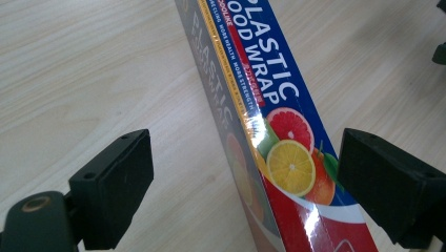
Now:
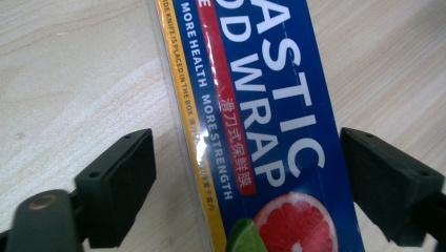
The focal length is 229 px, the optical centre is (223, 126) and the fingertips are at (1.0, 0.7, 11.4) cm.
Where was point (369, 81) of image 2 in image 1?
[330, 74]
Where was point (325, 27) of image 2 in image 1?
[295, 45]
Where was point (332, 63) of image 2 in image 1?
[303, 65]
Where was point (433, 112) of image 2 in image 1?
[379, 92]
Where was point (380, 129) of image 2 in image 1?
[343, 104]
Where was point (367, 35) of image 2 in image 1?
[323, 47]
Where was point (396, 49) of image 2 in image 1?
[344, 55]
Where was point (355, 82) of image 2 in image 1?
[320, 75]
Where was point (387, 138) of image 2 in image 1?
[349, 110]
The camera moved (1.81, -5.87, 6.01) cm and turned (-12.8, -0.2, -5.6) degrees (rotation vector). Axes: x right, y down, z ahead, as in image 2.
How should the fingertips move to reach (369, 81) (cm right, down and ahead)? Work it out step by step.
Same point in image 1: (330, 74)
Lens distortion: small
With the camera's turn undone = (330, 74) rotated by (12.8, 0.2, 5.6) degrees = (347, 28)
Shift in y = 28 - 81 = -53 px
Pixels from centre = 28 - 126 = -98 px
Depth = (focal length * move down - pixels from centre * move ahead) / shift = (229 * (-5.87) - (-98) * 6.01) / (-53) = (-1344.23 - (-588.98)) / (-53) = -755.25 / (-53) = 14.2 cm
Right of the camera = (x - centre x) * depth / focal length = (369 - 223) * 14.2 / 229 = 9.1 cm
Down from the camera = (y - centre y) * depth / focal length = (81 - 126) * 14.2 / 229 = -2.8 cm
From the fingertips = (right, down, depth) - fingertips = (9.1, -2.8, 14.2) - (1.0, 0.7, 11.4) = (8.1, -3.5, 2.8) cm
Between the fingers? no
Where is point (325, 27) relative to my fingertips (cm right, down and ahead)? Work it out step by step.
Same point in image 1: (295, 45)
Lens distortion: small
With the camera's turn undone = (295, 45) rotated by (12.8, 0.2, 5.6) degrees = (315, -10)
Shift in y = -10 - 27 = -37 px
Pixels from centre = -10 - 126 = -136 px
Depth = (focal length * move down - pixels from centre * move ahead) / shift = (229 * (-5.87) - (-136) * 6.01) / (-37) = (-1344.23 - (-817.36)) / (-37) = -526.87 / (-37) = 14.2 cm
Right of the camera = (x - centre x) * depth / focal length = (325 - 223) * 14.2 / 229 = 6.3 cm
Down from the camera = (y - centre y) * depth / focal length = (27 - 126) * 14.2 / 229 = -6.1 cm
From the fingertips = (right, down, depth) - fingertips = (6.3, -6.1, 14.2) - (1.0, 0.7, 11.4) = (5.3, -6.8, 2.8) cm
Between the fingers? no
